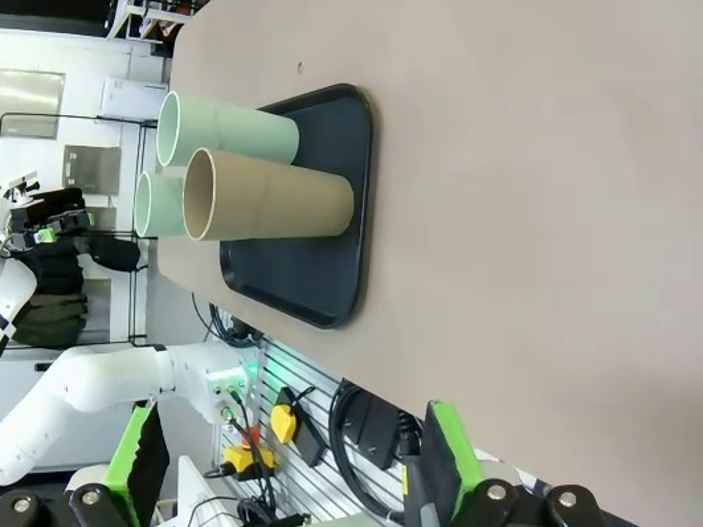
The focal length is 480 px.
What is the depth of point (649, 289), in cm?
23.6
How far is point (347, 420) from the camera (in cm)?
71.2
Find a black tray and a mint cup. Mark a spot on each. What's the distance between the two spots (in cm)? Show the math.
Black tray: pixel (307, 278), depth ≈ 56.3 cm
Mint cup: pixel (192, 123), depth ≈ 48.8 cm
Difference in the image plane ≈ 20.7 cm
Depth difference = 56.3 - 48.8 = 7.5 cm
Total distance = √(difference in the image plane² + depth difference²) = √(20.7² + 7.5²) = 22.0 cm
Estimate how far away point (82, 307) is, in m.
3.98
